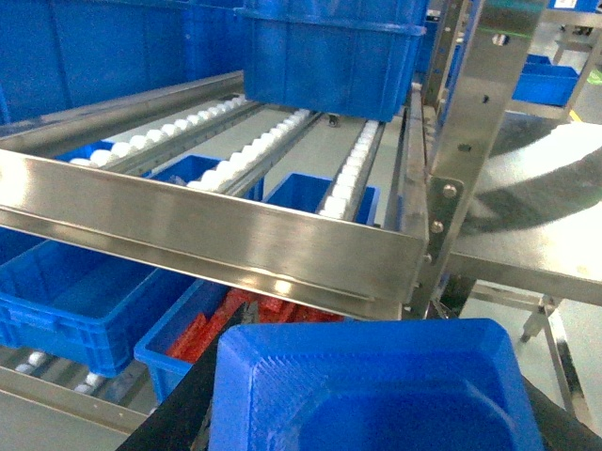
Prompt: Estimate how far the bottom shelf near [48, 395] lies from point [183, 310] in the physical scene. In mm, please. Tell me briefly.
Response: Point [183, 310] and the bottom shelf near [48, 395] are 319 mm apart.

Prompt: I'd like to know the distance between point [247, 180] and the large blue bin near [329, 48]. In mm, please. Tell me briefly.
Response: Point [247, 180] and the large blue bin near [329, 48] are 368 mm apart.

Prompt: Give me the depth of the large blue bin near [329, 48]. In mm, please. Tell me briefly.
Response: In this image, the depth of the large blue bin near [329, 48] is roughly 697 mm.

